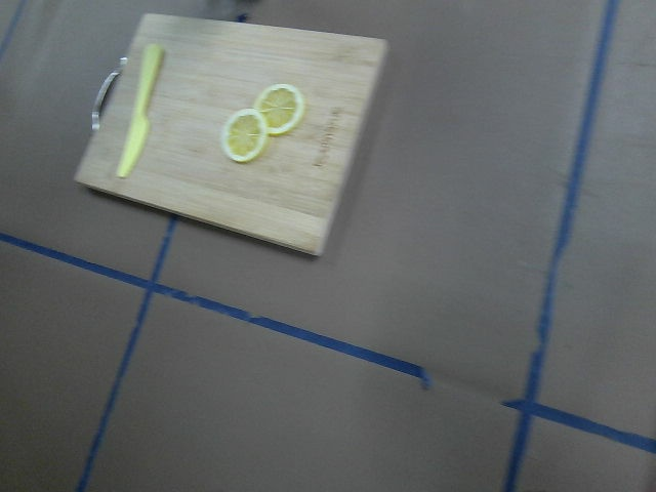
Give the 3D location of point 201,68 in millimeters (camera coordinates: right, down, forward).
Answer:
(-152, -209, 563)

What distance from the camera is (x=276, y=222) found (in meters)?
0.483

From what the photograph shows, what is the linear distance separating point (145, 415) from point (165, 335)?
0.271ft

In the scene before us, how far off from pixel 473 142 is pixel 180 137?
1.059ft

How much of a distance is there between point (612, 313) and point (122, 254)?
499mm

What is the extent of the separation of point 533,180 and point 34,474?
1.952ft

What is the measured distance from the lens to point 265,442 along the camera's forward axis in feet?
1.458

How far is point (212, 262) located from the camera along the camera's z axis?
20.06 inches

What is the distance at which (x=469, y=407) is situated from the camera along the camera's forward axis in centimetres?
40.1

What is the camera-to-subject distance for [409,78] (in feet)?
1.626

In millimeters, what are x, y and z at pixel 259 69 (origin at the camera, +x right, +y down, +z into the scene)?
(-79, -198, 537)

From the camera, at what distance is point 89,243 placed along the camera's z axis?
22.28 inches

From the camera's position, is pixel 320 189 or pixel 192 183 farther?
pixel 192 183

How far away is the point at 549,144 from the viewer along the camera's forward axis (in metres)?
0.437

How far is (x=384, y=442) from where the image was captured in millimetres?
414

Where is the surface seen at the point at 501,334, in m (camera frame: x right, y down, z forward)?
(0.149, 0.078, 0.409)

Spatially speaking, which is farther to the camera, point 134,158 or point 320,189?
point 134,158

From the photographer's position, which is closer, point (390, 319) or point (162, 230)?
point (390, 319)

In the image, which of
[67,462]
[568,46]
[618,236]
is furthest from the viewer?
[67,462]

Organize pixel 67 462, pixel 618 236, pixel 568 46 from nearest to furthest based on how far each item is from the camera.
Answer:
pixel 618 236, pixel 568 46, pixel 67 462

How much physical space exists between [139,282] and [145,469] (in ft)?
0.637

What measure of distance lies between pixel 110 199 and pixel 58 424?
26.0 centimetres

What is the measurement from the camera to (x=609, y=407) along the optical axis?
0.372 m
